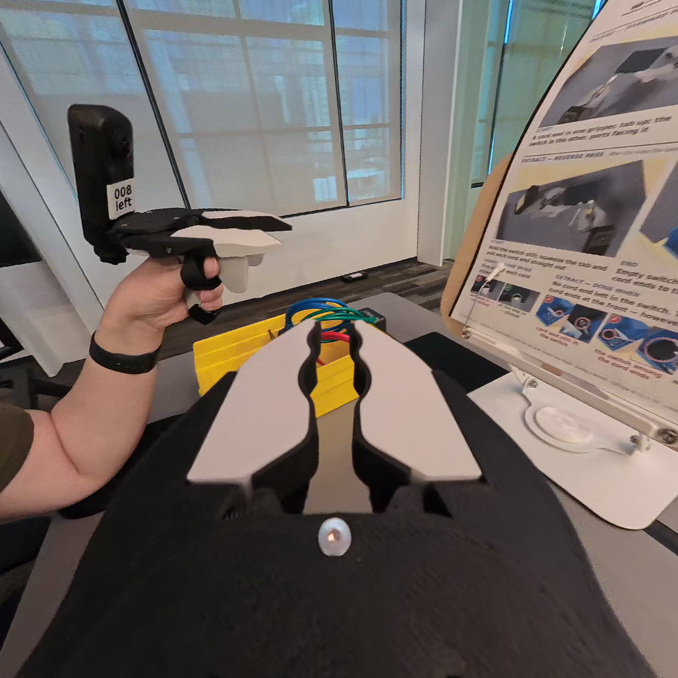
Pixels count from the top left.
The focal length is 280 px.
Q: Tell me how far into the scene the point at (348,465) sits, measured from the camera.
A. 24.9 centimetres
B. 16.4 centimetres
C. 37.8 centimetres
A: C. 37.8 centimetres
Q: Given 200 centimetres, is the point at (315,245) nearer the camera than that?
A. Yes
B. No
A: B. No
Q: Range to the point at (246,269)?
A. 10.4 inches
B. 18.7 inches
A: A. 10.4 inches
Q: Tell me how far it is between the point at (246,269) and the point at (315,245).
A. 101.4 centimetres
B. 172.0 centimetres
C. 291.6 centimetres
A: C. 291.6 centimetres
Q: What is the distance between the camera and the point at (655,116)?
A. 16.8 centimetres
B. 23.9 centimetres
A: B. 23.9 centimetres
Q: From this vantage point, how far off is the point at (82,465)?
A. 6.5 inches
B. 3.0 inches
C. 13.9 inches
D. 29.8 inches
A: C. 13.9 inches
